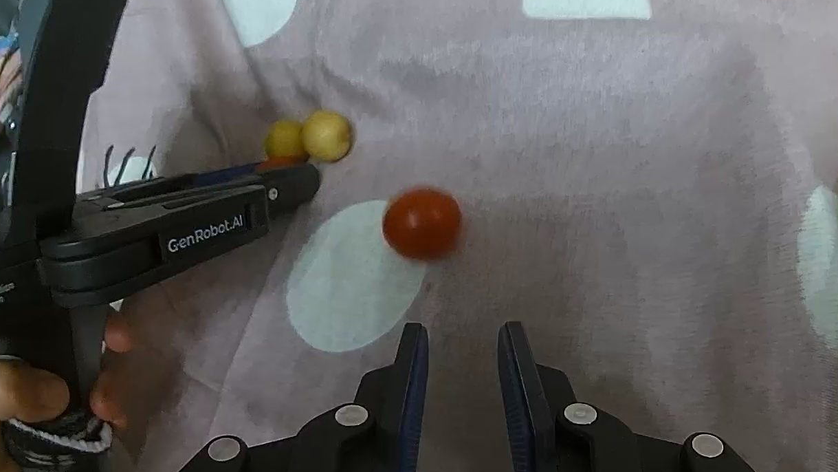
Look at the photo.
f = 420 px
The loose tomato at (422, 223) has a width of 0.031 m.
